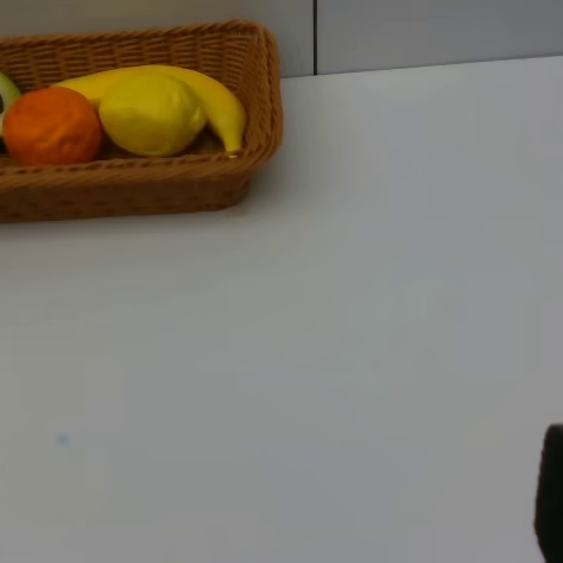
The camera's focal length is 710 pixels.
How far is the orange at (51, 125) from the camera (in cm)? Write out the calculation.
Actual size ≈ 7.2 cm
Edges: (4, 125), (100, 125)
Size in the image = 100 - 4 = 96 px
Distance = focal length * actual size / size in the image = 710 * 7.2 / 96 = 53.2 cm
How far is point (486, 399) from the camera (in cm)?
42.3
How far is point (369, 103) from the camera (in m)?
0.635
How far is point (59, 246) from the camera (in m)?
0.545
